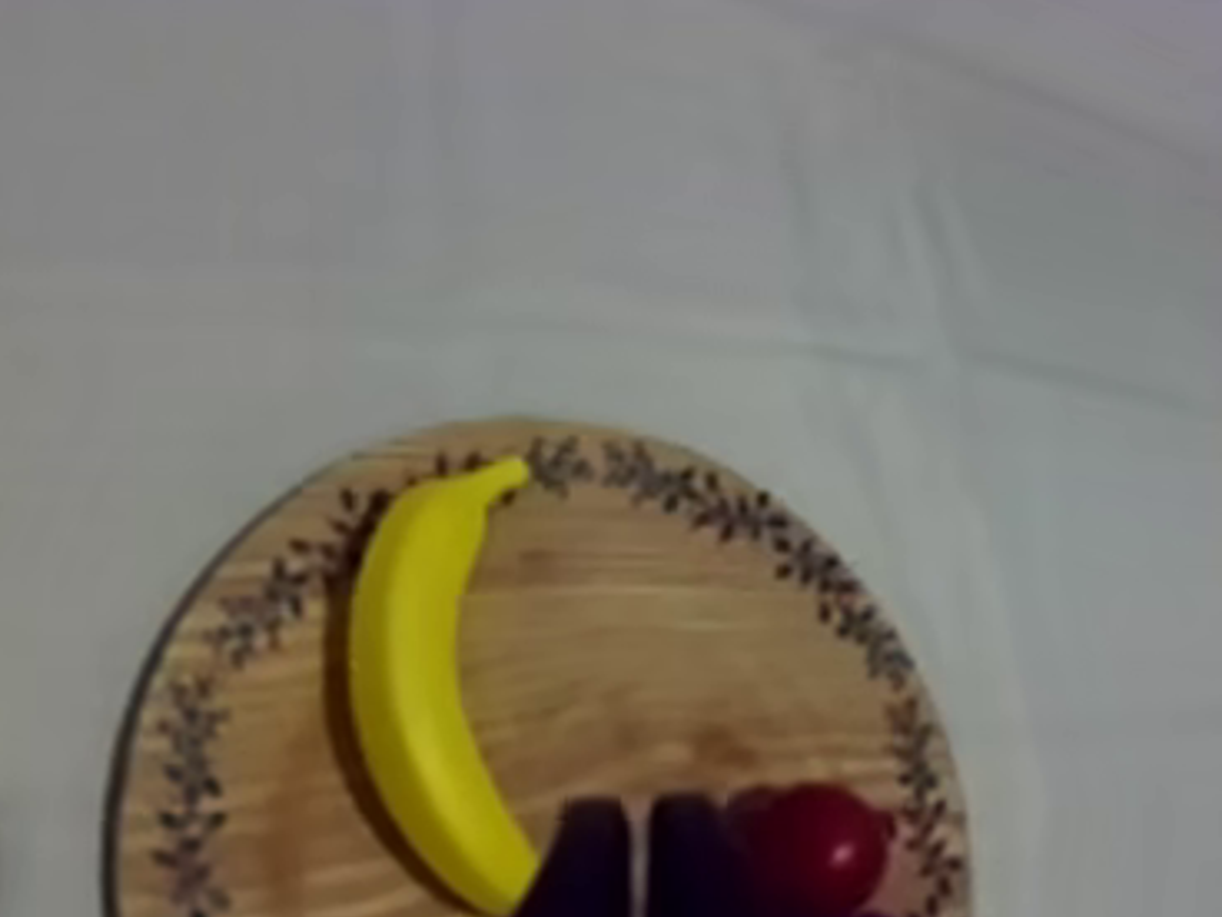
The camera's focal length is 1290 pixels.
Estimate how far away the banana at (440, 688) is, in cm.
41.3
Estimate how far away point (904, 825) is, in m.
0.496
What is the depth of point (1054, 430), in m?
0.622
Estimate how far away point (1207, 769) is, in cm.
60.5
